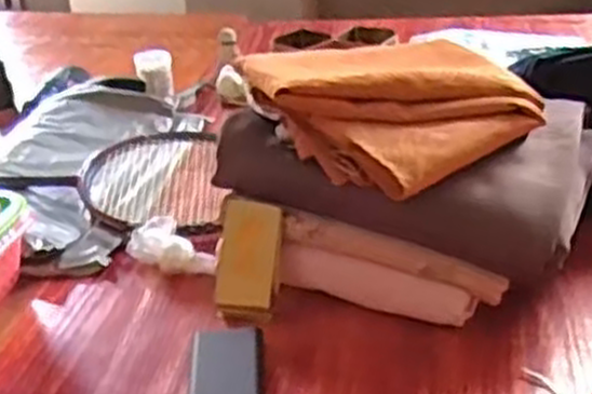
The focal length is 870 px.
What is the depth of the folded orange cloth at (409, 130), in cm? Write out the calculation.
Opposite edges: (283, 122), (544, 103)
Real size: about 25.4 cm
Size in the image = sqrt((544 - 283)^2 + (122 - 103)^2) = 262 px
Depth = focal length * real size / size in the image = 870 * 25.4 / 262 = 84.3 cm
